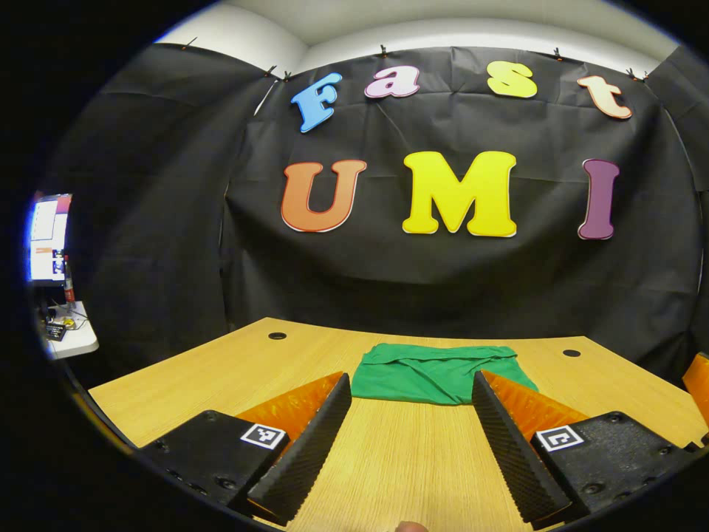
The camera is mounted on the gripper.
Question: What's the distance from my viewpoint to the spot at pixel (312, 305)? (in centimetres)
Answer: 82.6

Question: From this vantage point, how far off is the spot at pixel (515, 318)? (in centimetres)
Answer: 57.8

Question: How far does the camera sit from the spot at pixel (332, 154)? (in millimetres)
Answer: 778

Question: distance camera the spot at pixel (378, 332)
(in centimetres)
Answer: 75.3

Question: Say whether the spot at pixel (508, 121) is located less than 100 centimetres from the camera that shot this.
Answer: yes

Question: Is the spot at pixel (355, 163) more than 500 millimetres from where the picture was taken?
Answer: yes

